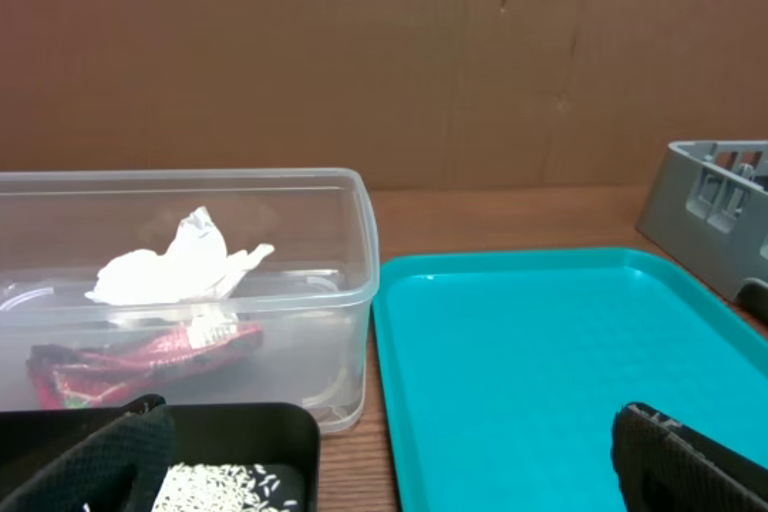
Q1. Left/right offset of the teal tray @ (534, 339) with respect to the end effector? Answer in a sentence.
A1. It's 112 mm to the right.

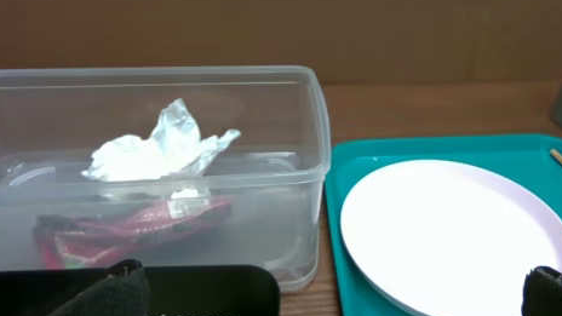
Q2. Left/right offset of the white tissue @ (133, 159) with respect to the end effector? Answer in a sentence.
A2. It's 178 mm to the left.

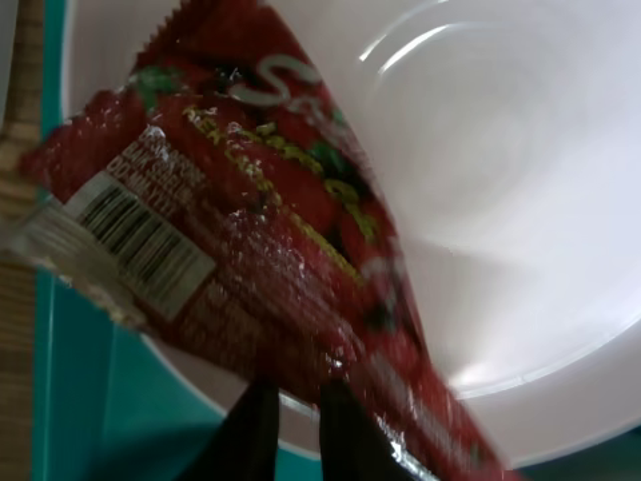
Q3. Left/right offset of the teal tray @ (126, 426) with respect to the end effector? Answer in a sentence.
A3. It's 59 mm to the left.

